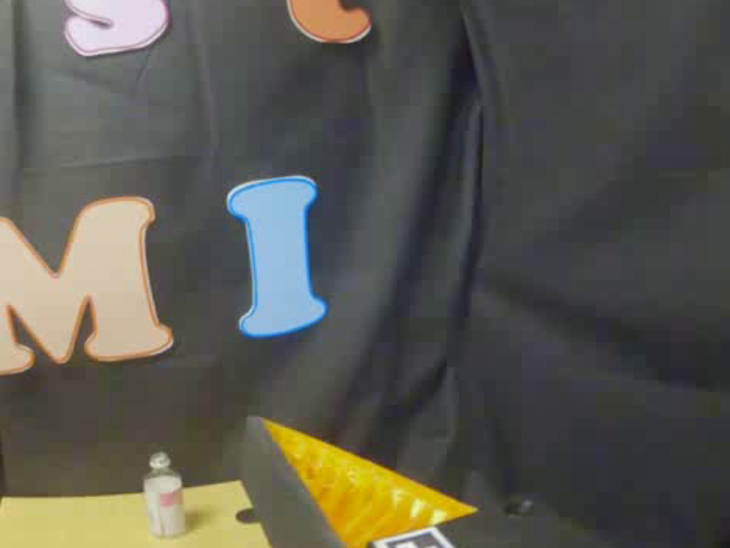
what is distance of the small bottle @ x=164, y=497 to the camera
[cm]
68.4 centimetres
what is distance of the spot at pixel x=63, y=259 to the camera
[cm]
72.9 centimetres
what is distance of the spot at pixel x=221, y=245 to the camera
[cm]
85.0 centimetres
what is distance of the spot at pixel x=31, y=238 to the camera
[cm]
70.0 centimetres
